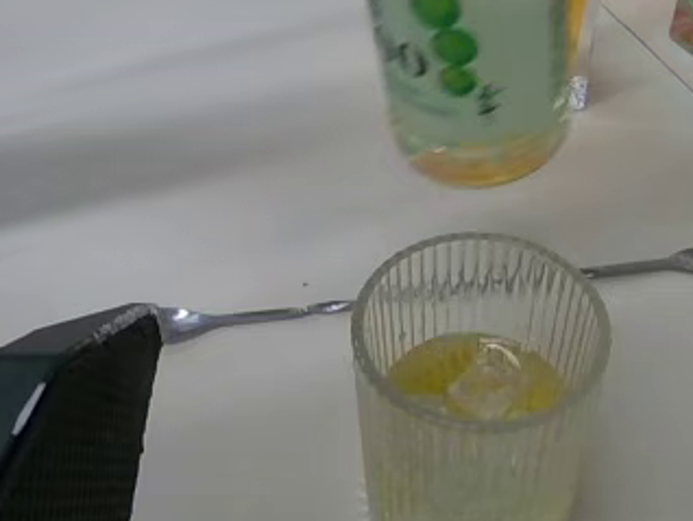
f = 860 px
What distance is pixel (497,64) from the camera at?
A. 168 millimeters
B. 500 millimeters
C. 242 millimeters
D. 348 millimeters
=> D. 348 millimeters
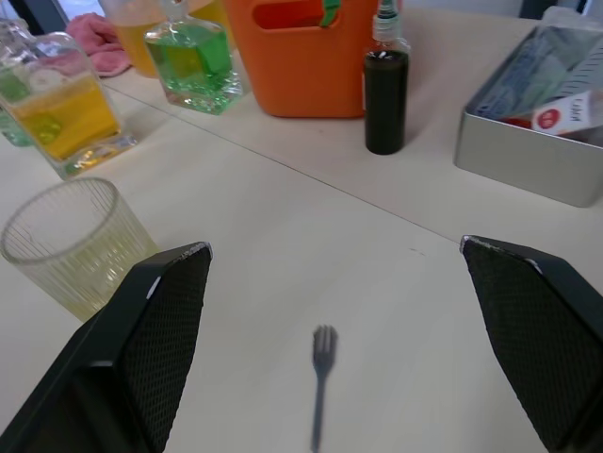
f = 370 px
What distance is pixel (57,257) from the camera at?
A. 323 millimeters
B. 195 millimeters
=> B. 195 millimeters
